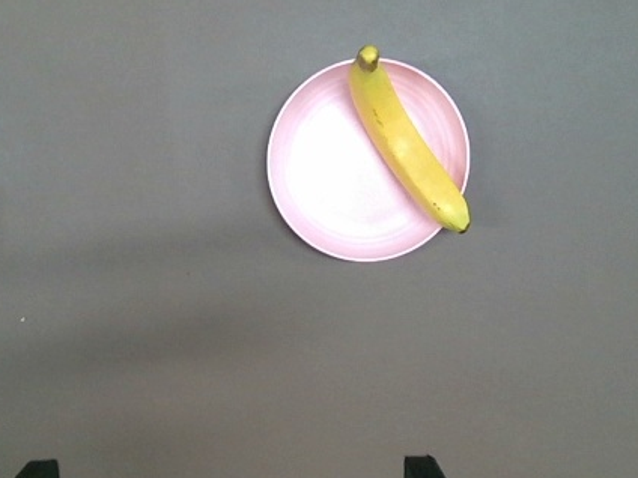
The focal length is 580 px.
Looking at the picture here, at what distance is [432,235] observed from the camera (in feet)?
1.960

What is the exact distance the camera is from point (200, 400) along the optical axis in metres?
0.633

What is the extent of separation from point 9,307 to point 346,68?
1.428 ft

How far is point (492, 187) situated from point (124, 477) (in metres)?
0.517

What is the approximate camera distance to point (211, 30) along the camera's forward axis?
1.873ft

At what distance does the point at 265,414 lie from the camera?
2.096ft

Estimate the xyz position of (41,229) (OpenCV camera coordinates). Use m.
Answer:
(-0.294, -0.010, 0.593)

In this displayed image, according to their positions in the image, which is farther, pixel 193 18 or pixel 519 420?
pixel 519 420

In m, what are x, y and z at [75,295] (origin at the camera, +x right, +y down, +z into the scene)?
(-0.262, 0.061, 0.606)

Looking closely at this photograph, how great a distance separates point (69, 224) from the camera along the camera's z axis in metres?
0.593

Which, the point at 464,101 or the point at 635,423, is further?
the point at 635,423

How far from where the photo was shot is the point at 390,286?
62.2 centimetres

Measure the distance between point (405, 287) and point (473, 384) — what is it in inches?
5.25

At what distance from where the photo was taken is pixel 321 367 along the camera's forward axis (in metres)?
0.633

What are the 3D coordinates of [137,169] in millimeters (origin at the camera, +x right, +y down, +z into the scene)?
(-187, -72, 588)

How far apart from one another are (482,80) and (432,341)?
0.898ft

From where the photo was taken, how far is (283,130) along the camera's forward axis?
22.68 inches

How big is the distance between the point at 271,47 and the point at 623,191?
38.5 centimetres

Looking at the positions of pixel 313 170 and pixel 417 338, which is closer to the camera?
pixel 313 170

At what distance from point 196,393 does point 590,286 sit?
0.437m

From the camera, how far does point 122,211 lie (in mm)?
594
